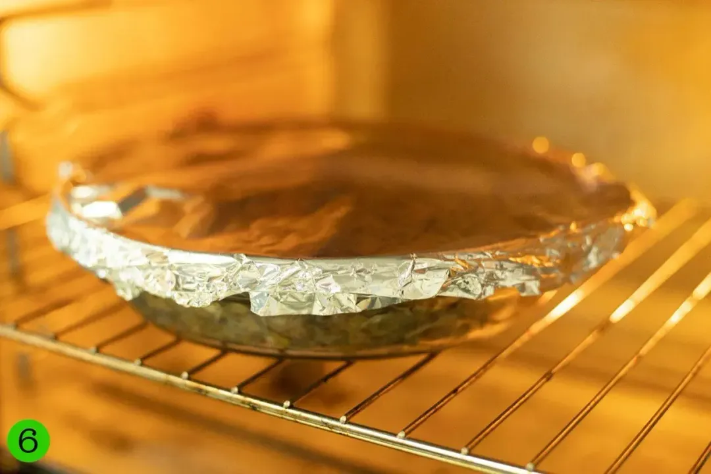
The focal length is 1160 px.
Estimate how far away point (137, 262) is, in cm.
46.2
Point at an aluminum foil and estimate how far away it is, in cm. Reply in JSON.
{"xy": [320, 278], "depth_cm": 44.6}
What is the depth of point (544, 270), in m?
0.471
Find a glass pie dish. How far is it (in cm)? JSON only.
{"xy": [337, 235], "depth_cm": 49.4}
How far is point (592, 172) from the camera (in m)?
0.576
